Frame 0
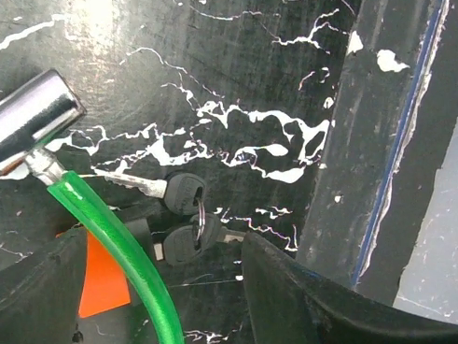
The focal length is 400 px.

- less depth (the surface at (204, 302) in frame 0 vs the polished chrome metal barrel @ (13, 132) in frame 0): The polished chrome metal barrel @ (13, 132) in frame 0.
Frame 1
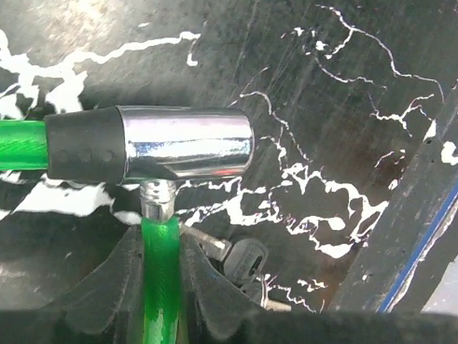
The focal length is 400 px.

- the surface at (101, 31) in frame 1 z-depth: 11.5 cm.
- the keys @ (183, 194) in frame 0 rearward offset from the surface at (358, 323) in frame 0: 14.1 cm.
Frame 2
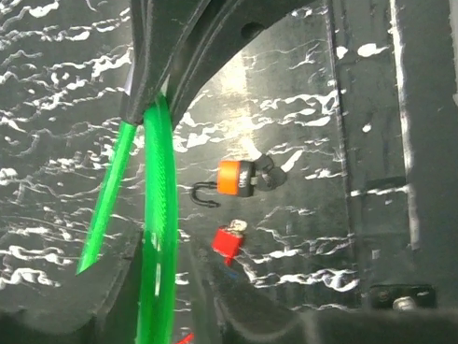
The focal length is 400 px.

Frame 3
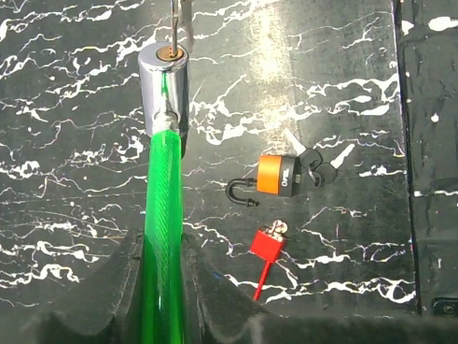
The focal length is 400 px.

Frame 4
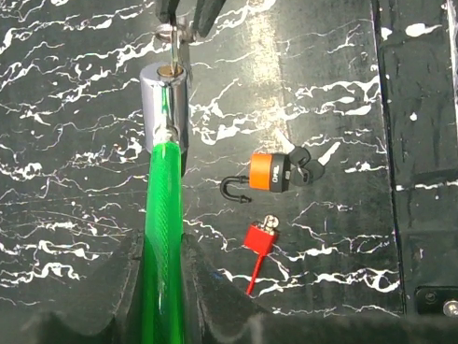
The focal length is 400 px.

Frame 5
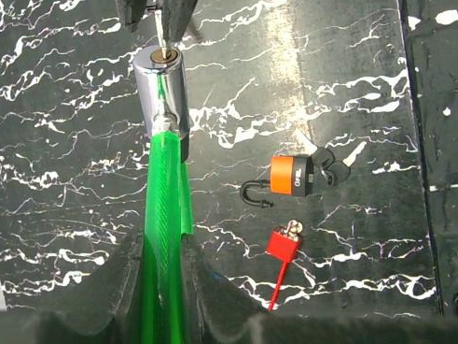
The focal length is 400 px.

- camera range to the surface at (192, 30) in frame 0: 19.0 cm.
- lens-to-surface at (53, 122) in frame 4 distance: 60.9 cm.
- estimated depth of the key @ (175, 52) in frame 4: 16.6 cm.
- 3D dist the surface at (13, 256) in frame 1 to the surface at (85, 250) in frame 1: 2.5 cm.
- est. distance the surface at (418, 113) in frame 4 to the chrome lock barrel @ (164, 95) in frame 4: 38.0 cm.
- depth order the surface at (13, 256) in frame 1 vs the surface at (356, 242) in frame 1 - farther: The surface at (356, 242) in frame 1.
